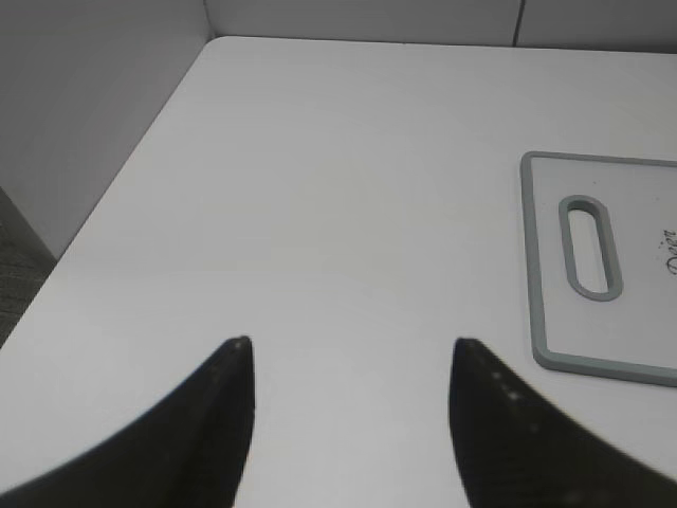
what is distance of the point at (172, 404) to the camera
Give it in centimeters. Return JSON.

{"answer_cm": 8.6}

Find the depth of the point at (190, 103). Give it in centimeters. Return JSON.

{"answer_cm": 60.4}

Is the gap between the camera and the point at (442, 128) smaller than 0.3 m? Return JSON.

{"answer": false}

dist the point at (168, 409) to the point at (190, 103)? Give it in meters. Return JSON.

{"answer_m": 0.569}

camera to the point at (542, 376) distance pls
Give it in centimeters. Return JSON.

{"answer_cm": 36.1}

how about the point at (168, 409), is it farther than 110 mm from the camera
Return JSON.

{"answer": false}

